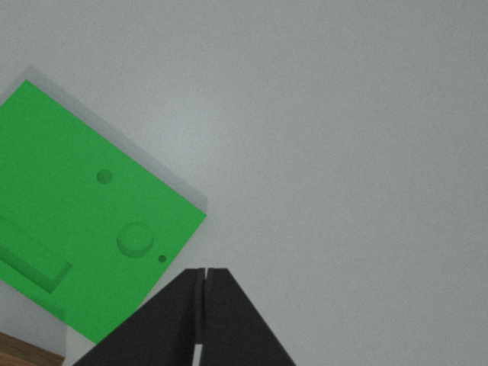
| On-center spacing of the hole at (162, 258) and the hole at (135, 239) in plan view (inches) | 1.2 |
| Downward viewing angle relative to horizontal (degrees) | 78 |
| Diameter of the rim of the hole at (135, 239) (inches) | 1.3 |
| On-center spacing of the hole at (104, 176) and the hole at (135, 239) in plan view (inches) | 2.6 |
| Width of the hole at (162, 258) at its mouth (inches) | 0.3 |
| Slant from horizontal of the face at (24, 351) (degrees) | 90 |
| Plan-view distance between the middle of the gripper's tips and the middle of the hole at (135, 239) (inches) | 1.8 |
